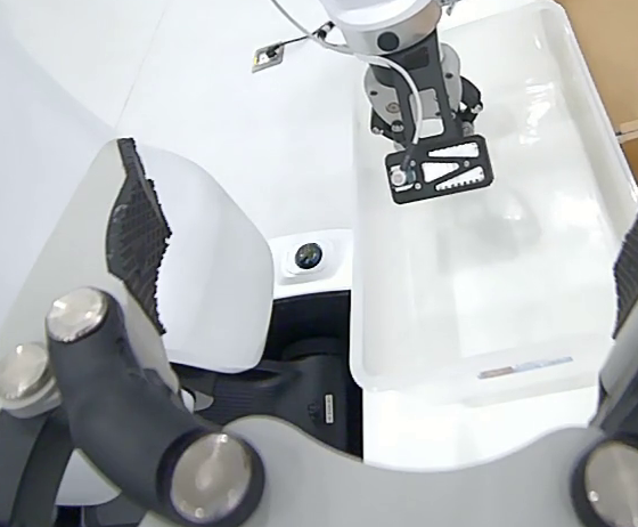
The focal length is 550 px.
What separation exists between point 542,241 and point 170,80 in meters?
2.127

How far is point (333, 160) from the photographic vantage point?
1618 millimetres

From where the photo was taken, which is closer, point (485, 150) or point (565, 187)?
point (485, 150)

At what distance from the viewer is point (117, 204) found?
0.331ft

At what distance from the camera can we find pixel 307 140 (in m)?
1.707

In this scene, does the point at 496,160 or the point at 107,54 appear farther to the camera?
the point at 107,54

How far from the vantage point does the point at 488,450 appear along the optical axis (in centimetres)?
39.5

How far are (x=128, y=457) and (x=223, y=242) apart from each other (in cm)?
45.2

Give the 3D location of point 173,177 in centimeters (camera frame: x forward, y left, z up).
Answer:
(50.0, 12.8, 7.5)

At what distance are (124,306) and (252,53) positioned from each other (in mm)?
2163

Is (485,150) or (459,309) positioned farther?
(459,309)

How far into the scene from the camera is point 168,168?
503 mm

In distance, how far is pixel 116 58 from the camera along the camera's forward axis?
101.40 inches

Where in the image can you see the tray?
(521, 348)

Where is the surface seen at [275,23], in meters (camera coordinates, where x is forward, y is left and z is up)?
(2.099, 0.213, 0.933)

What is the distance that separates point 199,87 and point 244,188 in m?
0.637

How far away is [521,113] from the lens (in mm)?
488

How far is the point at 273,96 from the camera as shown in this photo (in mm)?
1889
